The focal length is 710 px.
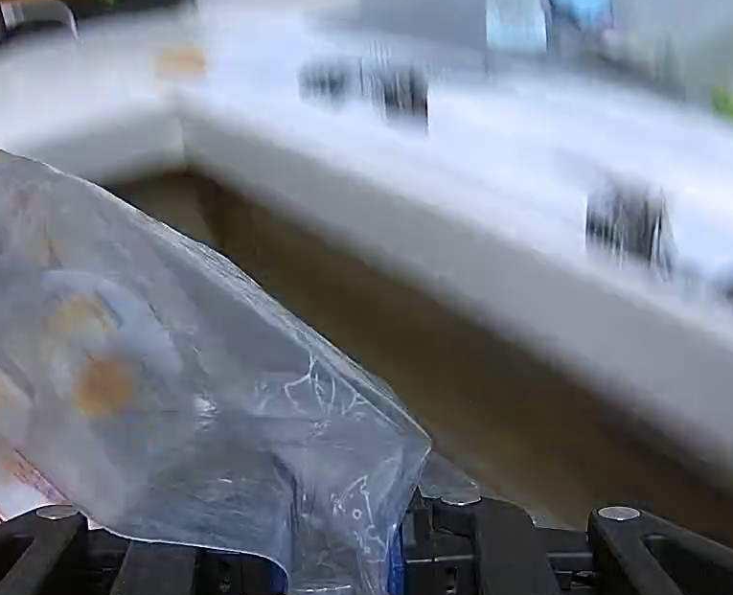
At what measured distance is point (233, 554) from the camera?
3.44 inches

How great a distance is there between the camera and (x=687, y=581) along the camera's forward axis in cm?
7.6

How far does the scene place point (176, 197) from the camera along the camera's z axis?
422mm

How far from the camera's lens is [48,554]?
0.07m

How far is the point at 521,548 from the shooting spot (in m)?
0.08

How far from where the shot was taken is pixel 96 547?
84 millimetres

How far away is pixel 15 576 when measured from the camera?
0.227ft

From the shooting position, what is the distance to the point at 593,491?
236 mm

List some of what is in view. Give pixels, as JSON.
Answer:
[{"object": "clear zip bag", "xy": [118, 347]}]
